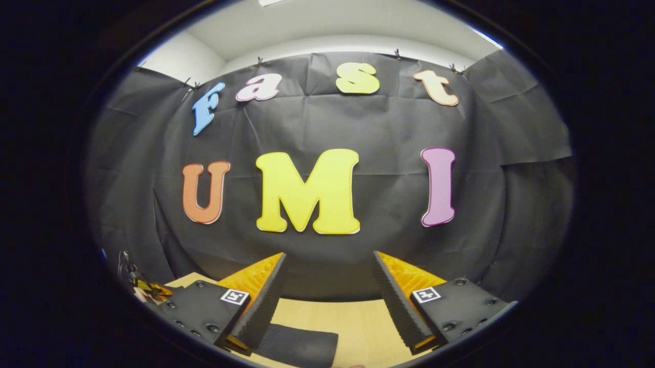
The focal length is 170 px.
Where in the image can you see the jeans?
(299, 345)

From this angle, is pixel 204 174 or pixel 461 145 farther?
pixel 204 174

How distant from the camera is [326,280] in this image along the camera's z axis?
580 mm

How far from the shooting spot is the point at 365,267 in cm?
54.7

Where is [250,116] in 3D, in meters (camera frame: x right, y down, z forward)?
(-0.355, -0.369, 0.619)

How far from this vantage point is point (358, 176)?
1.796 feet

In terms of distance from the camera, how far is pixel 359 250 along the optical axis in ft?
1.760

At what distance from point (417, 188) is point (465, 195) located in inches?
9.62

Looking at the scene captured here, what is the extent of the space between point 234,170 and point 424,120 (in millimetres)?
826

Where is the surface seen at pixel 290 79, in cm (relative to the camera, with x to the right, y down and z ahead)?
(-19.1, -61.9, 64.5)

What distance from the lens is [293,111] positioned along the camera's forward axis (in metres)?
0.606

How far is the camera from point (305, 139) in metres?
0.584

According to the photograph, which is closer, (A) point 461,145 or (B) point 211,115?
(A) point 461,145

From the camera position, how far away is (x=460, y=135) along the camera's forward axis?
499mm

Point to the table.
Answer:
(353,322)

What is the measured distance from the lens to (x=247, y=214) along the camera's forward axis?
0.584 meters

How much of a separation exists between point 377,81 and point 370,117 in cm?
27.0

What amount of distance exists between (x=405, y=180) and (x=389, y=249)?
0.286 m
